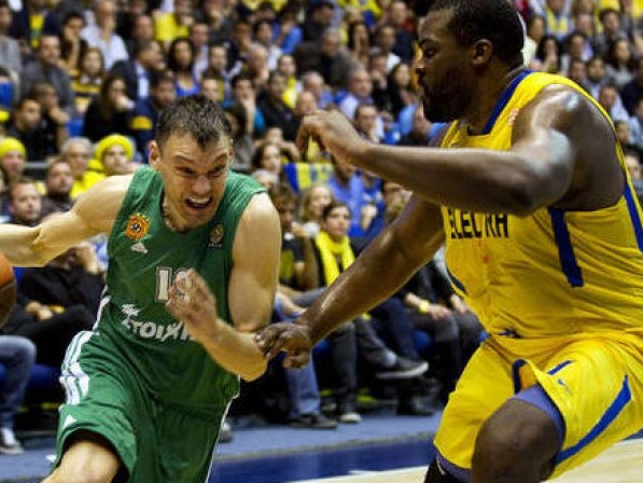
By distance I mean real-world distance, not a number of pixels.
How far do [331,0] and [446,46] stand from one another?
1109 cm

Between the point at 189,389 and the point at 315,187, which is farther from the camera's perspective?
the point at 315,187

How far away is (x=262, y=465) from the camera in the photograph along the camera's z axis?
7.27 meters

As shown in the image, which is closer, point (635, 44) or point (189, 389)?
point (189, 389)

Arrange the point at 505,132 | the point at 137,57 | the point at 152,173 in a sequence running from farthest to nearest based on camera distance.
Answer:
the point at 137,57 → the point at 152,173 → the point at 505,132

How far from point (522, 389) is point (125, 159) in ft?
19.1

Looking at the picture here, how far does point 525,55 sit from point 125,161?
5.21 meters

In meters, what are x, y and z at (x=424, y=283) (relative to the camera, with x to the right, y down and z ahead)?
(0.73, 0.29, 9.44)

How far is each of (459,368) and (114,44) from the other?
4638 millimetres

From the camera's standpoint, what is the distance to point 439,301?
9.57m

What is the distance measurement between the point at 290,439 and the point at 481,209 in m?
5.22

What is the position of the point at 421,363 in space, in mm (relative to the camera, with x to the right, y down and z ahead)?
(662, 808, 8884)

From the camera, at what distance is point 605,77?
51.6ft

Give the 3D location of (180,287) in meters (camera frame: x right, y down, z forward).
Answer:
(-0.35, 0.11, 3.33)

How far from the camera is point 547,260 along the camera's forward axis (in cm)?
356

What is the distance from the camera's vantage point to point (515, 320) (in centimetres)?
367

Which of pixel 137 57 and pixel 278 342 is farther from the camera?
pixel 137 57

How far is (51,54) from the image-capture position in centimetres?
1057

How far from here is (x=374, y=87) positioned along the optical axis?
43.5 ft

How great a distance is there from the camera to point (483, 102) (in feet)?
12.0

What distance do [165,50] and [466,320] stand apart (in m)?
4.29

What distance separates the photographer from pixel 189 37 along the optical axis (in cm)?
1209

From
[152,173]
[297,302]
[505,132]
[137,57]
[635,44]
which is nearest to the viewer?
[505,132]
